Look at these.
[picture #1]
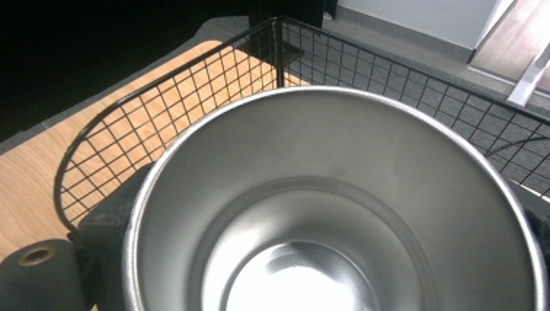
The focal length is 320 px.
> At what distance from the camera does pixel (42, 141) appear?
The depth is 39.9 cm.
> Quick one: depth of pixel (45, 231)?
I'd say 31.5 cm.
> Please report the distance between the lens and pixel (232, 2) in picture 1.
133.2 cm from the camera.
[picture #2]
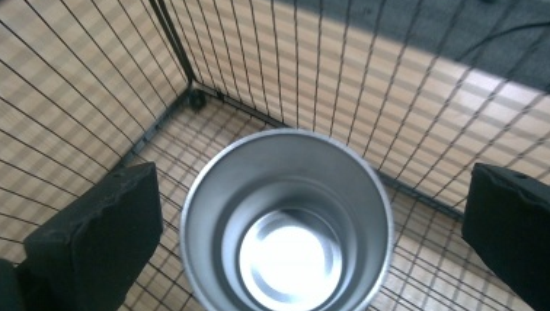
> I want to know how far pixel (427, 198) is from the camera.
Maybe 19.9 cm.
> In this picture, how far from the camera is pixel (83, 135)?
That's 25.4 cm.
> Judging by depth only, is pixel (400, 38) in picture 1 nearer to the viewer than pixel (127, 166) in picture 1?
no
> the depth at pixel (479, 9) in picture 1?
Depth: 140.5 cm.
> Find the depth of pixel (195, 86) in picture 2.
Roughly 25.7 cm.
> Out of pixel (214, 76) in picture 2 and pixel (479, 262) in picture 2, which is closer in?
Should be pixel (479, 262) in picture 2.
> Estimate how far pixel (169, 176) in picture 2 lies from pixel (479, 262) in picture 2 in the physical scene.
About 20.8 cm.
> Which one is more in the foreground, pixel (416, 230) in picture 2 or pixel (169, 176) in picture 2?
Pixel (416, 230) in picture 2 is nearer.
